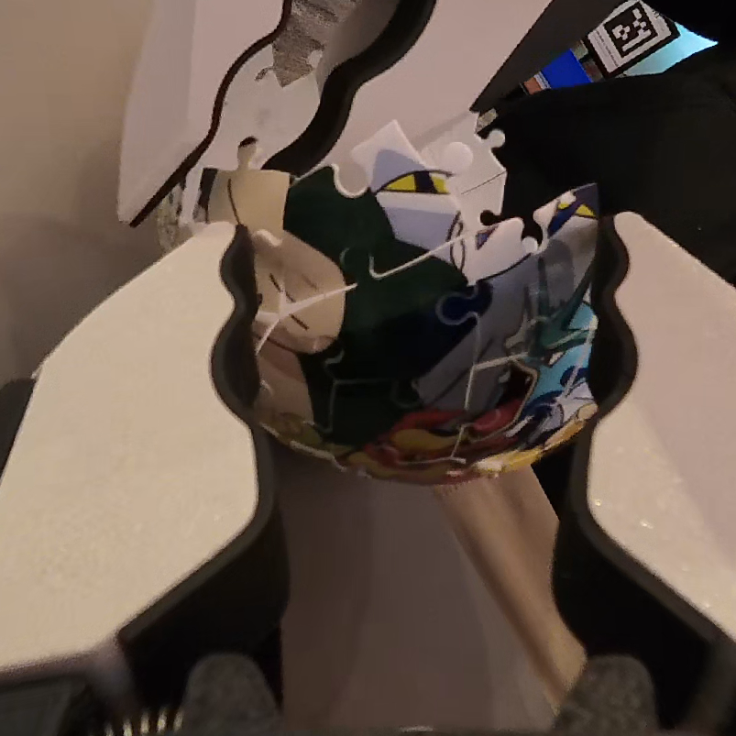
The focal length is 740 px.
Given 0.08 m, is pixel column 444, row 435 nearer the camera than that? Reply YES or NO.
Answer: NO
Give an estimate of the distance between pixel column 444, row 435 and pixel column 14, row 351.
Answer: about 0.090 m
How far does pixel column 45, row 81 sit from pixel column 412, row 156?
Answer: about 0.134 m
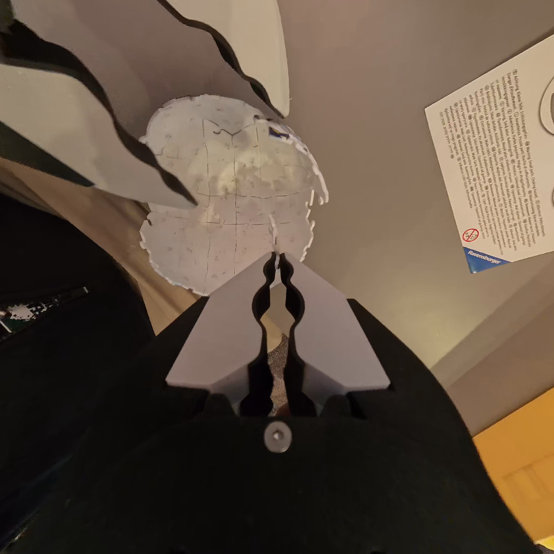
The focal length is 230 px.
Given 0.07 m, is pixel column 445, row 30 nearer the camera than that? Reply YES or NO.
Answer: NO
Give an estimate of the distance between pixel column 110, row 48 and pixel column 445, row 30.
Answer: about 0.259 m
How far does pixel column 2, row 479 sit from pixel column 526, row 494?
Answer: about 0.462 m
